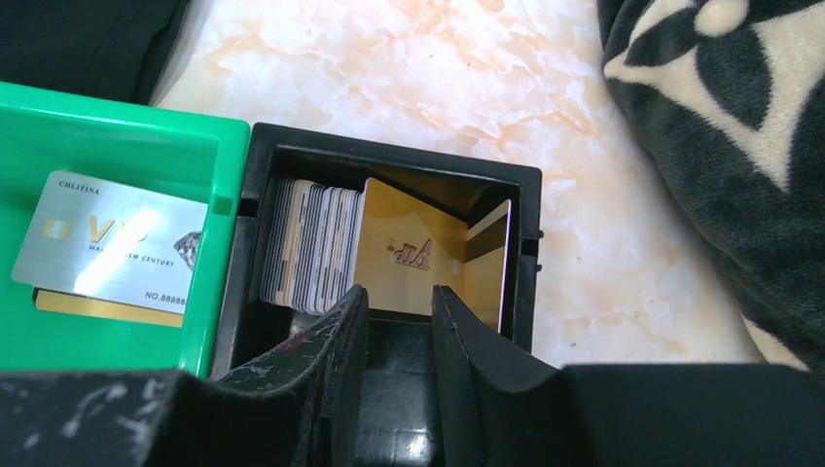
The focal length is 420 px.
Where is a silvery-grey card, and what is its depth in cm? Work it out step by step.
Pixel: (113, 237)
Edge pixels: (96, 298), (122, 185)
Size in pixels = sqrt((122 - 96)^2 + (298 - 185)^2) = 116 px
Actual size ≈ 5.4 cm
Distance from the camera = focal length * actual size / size in pixels = 420 * 5.4 / 116 = 19.6 cm
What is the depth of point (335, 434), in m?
0.080
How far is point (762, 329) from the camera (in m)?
0.233
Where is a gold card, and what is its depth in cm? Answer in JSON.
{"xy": [55, 302], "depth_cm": 19.5}
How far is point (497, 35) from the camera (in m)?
0.276
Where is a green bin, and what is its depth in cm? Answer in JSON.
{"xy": [164, 151], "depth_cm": 17.1}
